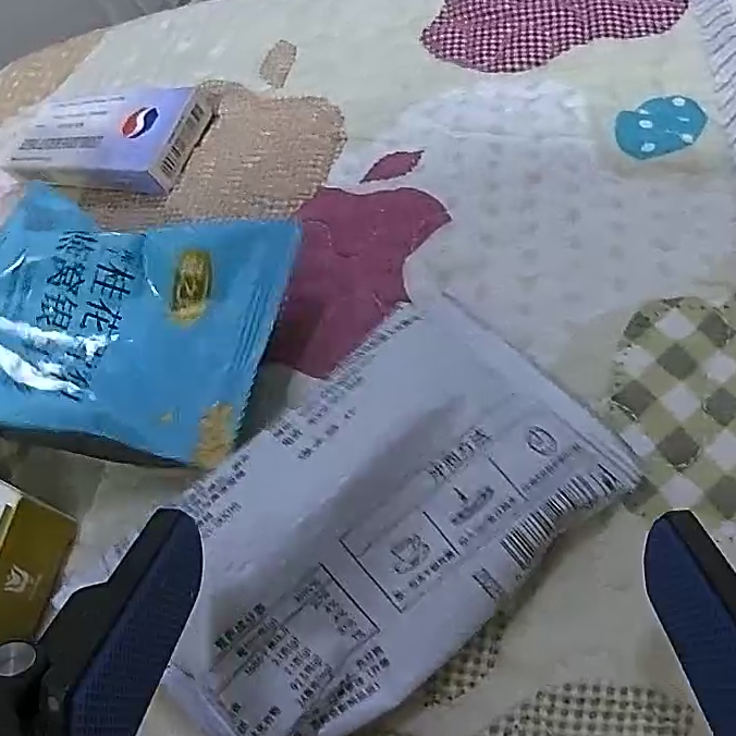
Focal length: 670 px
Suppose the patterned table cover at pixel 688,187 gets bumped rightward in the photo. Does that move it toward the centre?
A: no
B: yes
A

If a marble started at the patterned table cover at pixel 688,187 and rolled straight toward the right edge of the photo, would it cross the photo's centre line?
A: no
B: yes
A

